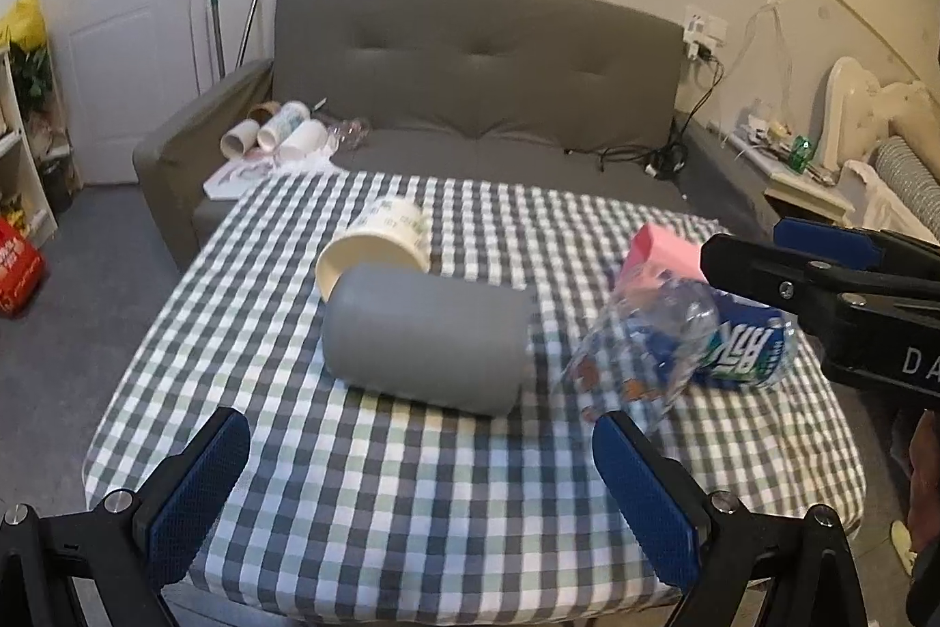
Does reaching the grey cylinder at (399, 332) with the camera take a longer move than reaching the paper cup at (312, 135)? No
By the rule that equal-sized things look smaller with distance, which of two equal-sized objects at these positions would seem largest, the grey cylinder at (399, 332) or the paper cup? The grey cylinder
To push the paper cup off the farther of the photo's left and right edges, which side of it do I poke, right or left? Left
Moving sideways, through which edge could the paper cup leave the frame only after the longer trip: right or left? Right
